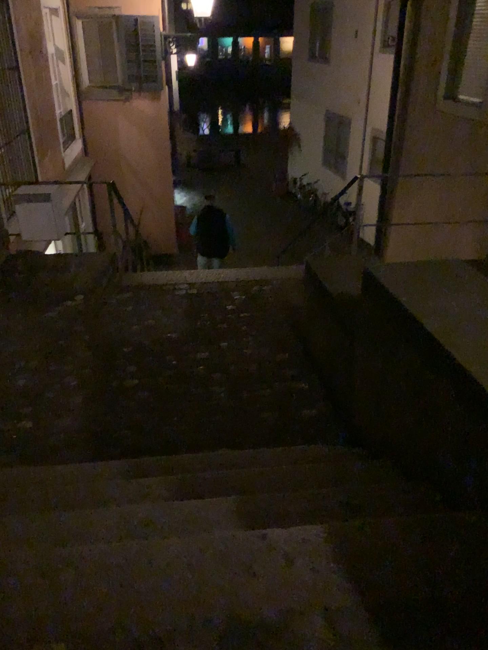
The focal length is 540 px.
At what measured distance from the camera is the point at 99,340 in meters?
3.96

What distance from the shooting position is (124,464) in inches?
98.0

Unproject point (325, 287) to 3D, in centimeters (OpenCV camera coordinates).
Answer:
(50, -19, 326)

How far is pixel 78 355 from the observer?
3764 millimetres

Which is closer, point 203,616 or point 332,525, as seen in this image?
point 203,616

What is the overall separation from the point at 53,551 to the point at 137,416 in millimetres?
1527

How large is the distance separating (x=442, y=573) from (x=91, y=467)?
157 centimetres

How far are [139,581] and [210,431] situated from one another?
154 cm

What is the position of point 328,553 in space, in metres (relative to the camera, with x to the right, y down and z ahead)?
(0.25, 0.68, 1.56)

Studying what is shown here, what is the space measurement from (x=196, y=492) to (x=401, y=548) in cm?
82

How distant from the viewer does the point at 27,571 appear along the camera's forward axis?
1.54 m

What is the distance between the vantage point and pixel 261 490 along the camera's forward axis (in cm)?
208

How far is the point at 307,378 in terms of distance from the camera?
3.48 m

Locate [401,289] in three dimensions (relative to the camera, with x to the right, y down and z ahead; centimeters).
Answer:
(69, -12, 233)

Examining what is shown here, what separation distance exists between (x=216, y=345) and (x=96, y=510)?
6.56 feet

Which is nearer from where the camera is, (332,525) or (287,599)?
(287,599)

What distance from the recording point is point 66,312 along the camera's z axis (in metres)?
4.39

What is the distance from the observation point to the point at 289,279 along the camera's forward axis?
4969mm

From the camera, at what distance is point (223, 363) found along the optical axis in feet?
12.0

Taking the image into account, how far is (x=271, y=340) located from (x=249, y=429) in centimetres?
101
